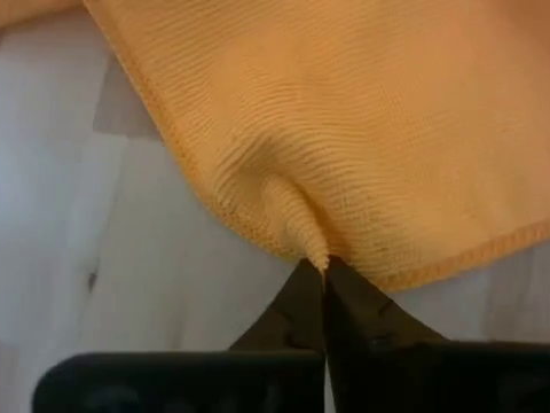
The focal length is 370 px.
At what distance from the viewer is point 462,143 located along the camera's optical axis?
107mm

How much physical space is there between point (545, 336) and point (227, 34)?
0.125 meters

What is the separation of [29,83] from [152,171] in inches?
2.06

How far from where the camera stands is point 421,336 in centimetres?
6.1

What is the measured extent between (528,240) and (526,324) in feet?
0.073

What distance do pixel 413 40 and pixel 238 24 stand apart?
0.177 ft

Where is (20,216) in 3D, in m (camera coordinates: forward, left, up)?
(0.115, 0.079, -0.003)

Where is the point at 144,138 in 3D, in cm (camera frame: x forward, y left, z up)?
(11.4, 4.0, 2.1)

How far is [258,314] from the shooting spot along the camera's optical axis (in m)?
0.104

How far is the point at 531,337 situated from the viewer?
0.317ft

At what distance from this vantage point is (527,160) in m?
0.105

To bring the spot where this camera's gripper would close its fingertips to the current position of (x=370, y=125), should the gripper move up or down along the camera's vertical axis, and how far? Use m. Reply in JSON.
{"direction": "up", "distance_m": 0.043}

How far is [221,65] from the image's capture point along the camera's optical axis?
0.379 ft

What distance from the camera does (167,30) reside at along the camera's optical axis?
115mm

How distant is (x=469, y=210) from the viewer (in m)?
0.103

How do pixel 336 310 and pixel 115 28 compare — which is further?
pixel 115 28

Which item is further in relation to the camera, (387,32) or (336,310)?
(387,32)

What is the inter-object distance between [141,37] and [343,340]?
0.347 ft

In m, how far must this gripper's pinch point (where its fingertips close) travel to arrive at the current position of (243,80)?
0.061

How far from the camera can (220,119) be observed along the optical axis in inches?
4.34

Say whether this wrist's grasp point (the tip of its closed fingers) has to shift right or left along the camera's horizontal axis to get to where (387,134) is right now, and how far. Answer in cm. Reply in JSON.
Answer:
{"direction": "right", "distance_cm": 2.2}

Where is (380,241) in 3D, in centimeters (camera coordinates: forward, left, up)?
(10.2, -2.9, -1.0)

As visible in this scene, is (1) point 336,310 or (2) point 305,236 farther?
(2) point 305,236

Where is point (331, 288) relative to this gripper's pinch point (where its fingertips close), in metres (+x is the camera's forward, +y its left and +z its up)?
(-0.025, -0.002, 0.000)

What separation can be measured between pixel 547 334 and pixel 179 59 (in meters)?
0.131
